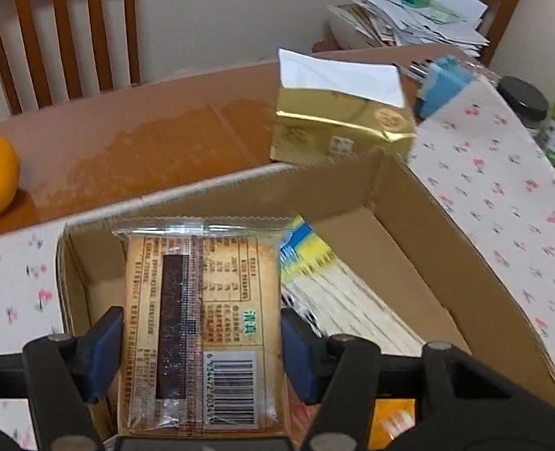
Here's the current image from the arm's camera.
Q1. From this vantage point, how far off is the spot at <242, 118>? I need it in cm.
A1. Maybe 46.1 cm.

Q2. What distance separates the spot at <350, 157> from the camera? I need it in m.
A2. The depth is 0.326 m.

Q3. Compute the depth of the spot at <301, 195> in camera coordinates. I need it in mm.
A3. The depth is 327 mm.

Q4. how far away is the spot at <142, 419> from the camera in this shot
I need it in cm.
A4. It's roughly 12.1 cm from the lens.

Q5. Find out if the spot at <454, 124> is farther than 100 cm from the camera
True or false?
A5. false

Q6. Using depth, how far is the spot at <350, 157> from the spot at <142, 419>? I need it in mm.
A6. Around 251 mm.

